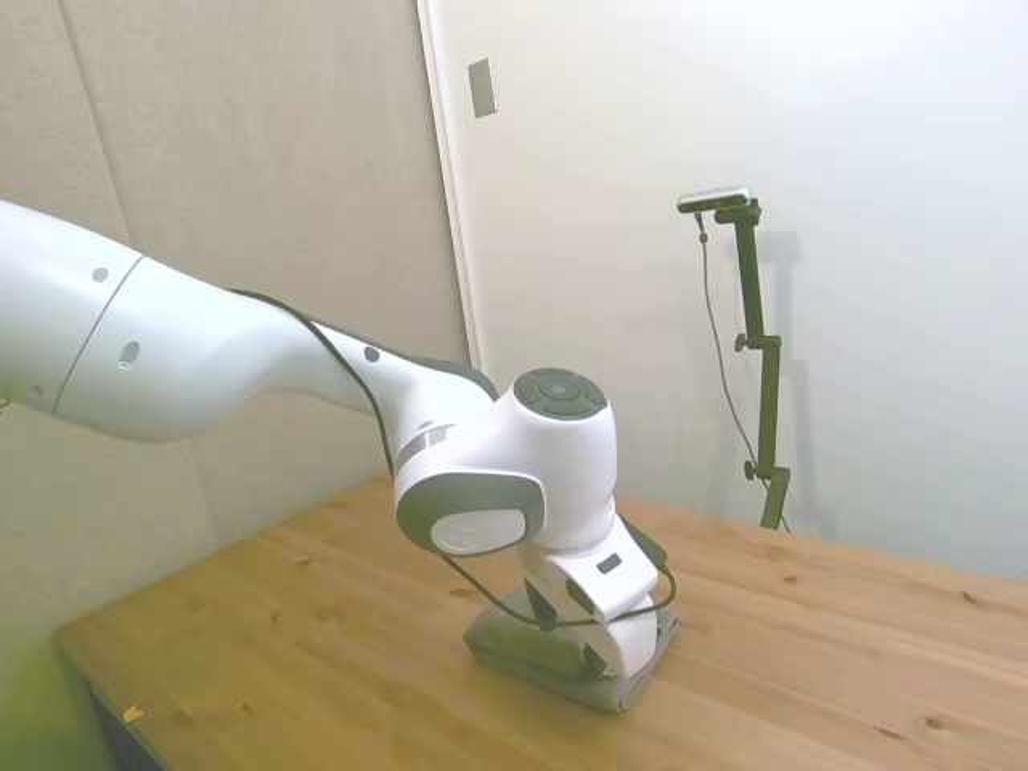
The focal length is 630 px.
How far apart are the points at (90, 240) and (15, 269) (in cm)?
4.3
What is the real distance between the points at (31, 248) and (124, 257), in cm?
4.3
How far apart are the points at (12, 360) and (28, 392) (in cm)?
2.2
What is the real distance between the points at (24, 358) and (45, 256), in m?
0.055
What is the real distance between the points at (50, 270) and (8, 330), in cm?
3.6
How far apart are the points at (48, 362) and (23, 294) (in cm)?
3.6
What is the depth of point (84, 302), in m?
0.337
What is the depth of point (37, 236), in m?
0.337
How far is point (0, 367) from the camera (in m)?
0.332
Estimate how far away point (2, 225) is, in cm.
33.0
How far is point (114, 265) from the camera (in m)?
0.354
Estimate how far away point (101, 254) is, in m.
0.353
